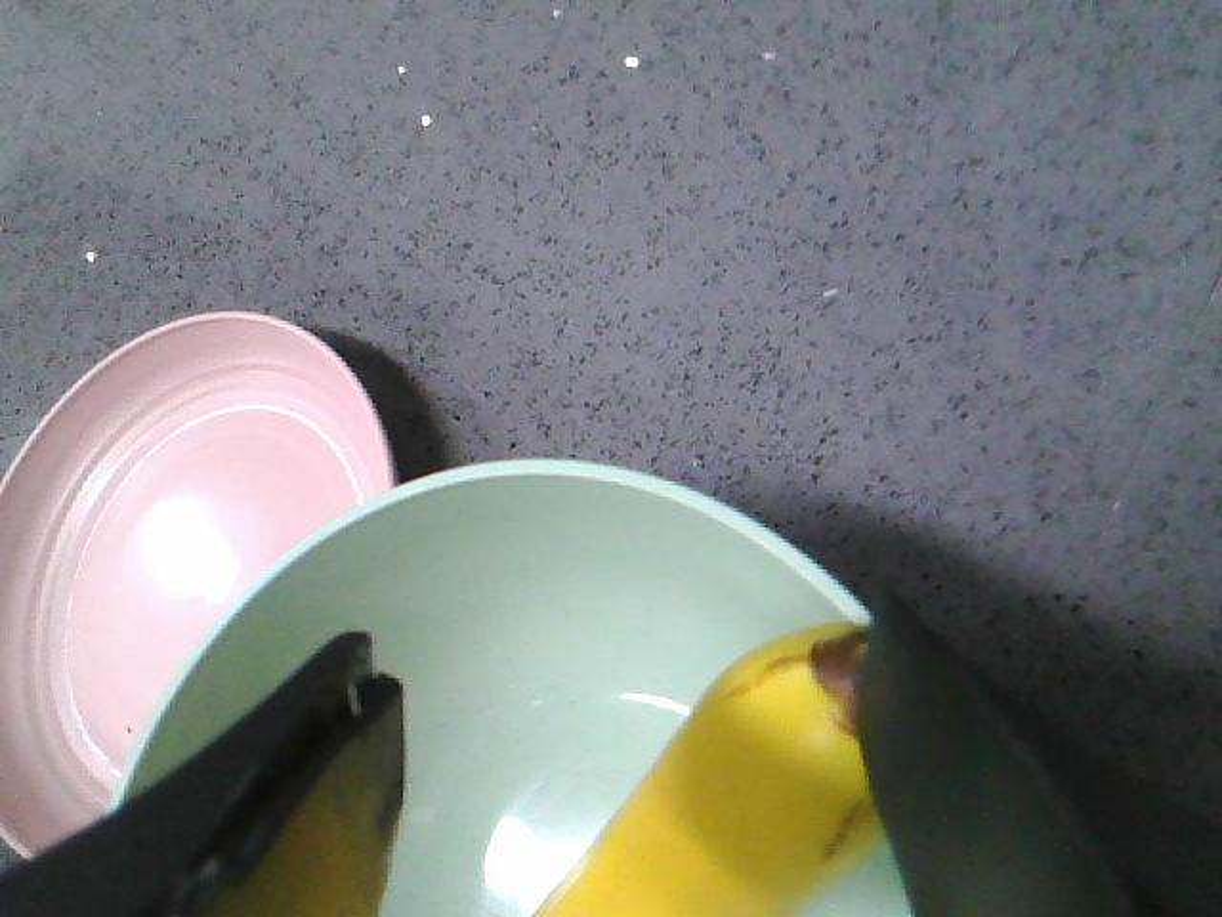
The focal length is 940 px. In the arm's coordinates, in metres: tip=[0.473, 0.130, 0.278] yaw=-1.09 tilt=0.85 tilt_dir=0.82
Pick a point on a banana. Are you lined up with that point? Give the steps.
Banana: pixel (766, 786)
Where the gripper would land if lowered straight down: (718, 732)
Offset right in the image ≈ 0.007 m
Offset up in the image ≈ -0.008 m
Image right, in the arm's axes = (cos(yaw), sin(yaw)) = (cos(-1.09), sin(-1.09)) = (0.462, -0.887)
Image up, in the arm's axes = (-sin(yaw), cos(yaw)) = (0.887, 0.462)
Move = offset right · image right + offset up · image up = 0.007 · (0.462, -0.887) + (-0.008) · (0.887, 0.462) = (-0.004, -0.010) m
New position = tip + move = (0.473, 0.130) + (-0.004, -0.010) = (0.469, 0.120) m
Length of the move = √((-0.004)² + (-0.010)²) = 0.011 m
Lined up (within 0.02 m)? 0.011 < 0.02, so yes
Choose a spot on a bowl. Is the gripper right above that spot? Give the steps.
Bowl: pixel (514, 574)
Where the gripper would land if lowered straight down: (718, 732)
Offset right in the image ≈ -0.062 m
Offset up in the image ≈ 0.046 m
Image right, in the arm's axes = (cos(yaw), sin(yaw)) = (cos(-1.09), sin(-1.09)) = (0.462, -0.887)
Image up, in the arm's axes = (-sin(yaw), cos(yaw)) = (0.887, 0.462)
Move = offset right · image right + offset up · image up = -0.062 · (0.462, -0.887) + 0.046 · (0.887, 0.462) = (0.012, 0.076) m
New position = tip + move = (0.473, 0.130) + (0.012, 0.076) = (0.485, 0.206) m
Length of the move = √(0.012² + 0.076²) = 0.077 m
Lined up (within 0.02 m)? 0.077 ≥ 0.02, so no
